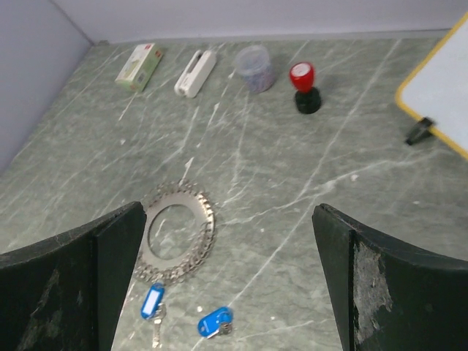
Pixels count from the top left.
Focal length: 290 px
Reading the photo as a north-up map, which of the small blue key at (155,295) or the white clip would you reach first when walking in from its southern edge?
A) the white clip B) the small blue key
=> B
Which side should I shove the small blue key at (155,295) from, left or right, so it slides out of the frame across the closer side edge?
A) left B) right
=> B
If the photo were rotated 90 degrees clockwise, which would be further left: the small blue key at (155,295) or the white clip?
A) the white clip B) the small blue key
=> B
